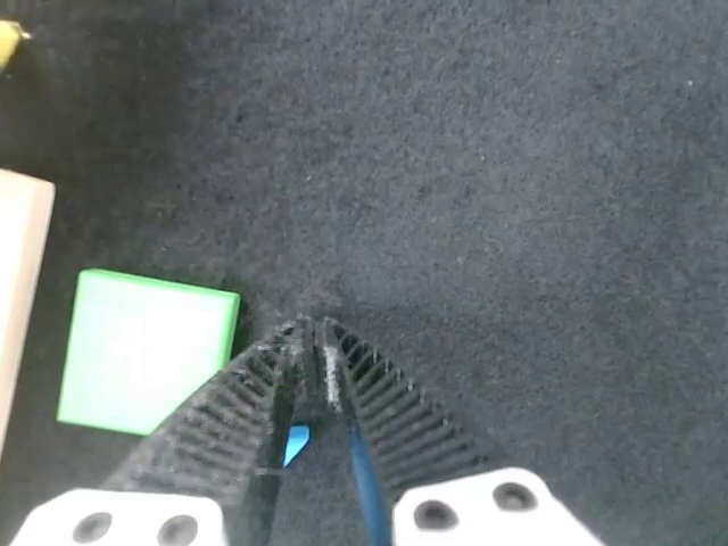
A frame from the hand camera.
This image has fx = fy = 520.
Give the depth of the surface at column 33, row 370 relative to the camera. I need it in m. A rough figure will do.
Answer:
0.13 m
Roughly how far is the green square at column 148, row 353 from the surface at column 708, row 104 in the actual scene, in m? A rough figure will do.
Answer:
0.15 m
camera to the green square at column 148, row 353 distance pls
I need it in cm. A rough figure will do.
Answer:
12 cm
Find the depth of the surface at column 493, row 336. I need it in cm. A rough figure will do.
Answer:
13 cm
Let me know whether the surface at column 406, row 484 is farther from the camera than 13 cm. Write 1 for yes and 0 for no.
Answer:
0
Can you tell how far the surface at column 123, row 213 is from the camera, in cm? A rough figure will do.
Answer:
13 cm
